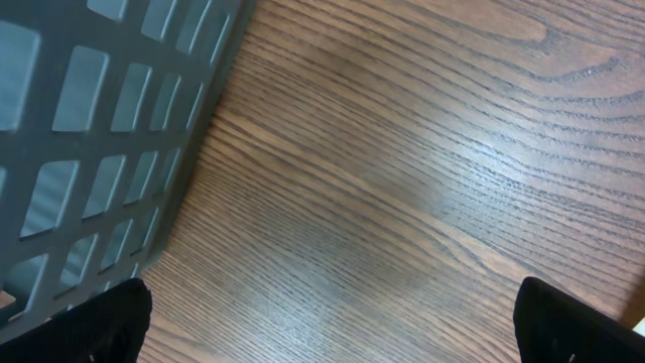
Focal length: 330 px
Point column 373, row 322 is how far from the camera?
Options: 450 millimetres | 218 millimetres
218 millimetres

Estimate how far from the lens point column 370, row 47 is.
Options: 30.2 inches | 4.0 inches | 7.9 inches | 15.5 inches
7.9 inches

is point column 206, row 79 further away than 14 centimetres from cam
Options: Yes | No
Yes

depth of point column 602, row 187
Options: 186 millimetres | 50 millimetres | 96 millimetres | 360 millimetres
186 millimetres

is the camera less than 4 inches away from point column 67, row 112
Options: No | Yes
No

